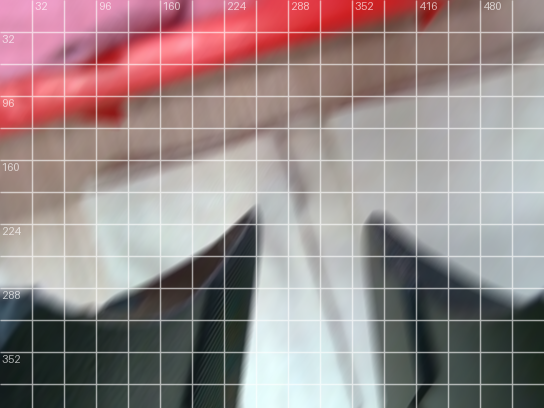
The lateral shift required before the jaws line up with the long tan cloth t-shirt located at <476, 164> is 76 mm right.
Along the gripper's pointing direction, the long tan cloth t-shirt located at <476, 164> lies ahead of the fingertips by 52 mm.
